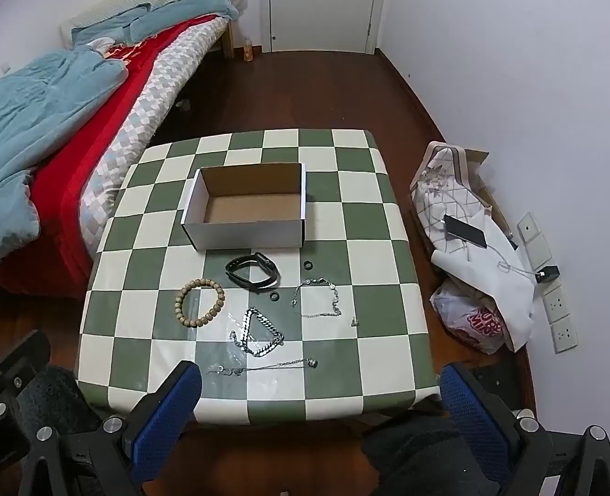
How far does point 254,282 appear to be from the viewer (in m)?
0.409

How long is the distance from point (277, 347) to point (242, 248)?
0.539ft

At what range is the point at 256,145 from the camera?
0.576m

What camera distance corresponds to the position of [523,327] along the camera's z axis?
0.578m

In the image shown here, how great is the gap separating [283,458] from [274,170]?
0.690 metres

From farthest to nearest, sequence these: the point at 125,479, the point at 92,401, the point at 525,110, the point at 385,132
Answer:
the point at 385,132, the point at 525,110, the point at 92,401, the point at 125,479

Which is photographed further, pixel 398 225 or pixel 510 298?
pixel 510 298

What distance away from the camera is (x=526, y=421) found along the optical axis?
2.09 inches

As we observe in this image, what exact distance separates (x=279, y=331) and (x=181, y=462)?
0.607 metres

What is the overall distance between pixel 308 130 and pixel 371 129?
34.34 inches

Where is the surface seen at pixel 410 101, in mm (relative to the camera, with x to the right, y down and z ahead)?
(628, -920, 1508)

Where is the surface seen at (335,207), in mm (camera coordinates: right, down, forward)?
(52, -70, 485)

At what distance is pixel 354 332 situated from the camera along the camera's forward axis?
0.371 meters

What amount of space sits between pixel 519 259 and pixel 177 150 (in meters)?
0.949

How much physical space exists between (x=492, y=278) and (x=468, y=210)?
11.67 inches

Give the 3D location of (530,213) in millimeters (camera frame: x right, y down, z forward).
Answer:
(695, -132, 684)

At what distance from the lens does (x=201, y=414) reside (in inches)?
12.15

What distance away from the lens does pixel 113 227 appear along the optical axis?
466 mm

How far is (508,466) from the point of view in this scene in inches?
1.73

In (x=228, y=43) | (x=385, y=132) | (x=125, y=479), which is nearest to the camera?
(x=125, y=479)

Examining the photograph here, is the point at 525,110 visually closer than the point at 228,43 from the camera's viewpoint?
Yes

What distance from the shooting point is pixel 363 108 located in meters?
1.456

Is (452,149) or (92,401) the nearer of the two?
(92,401)
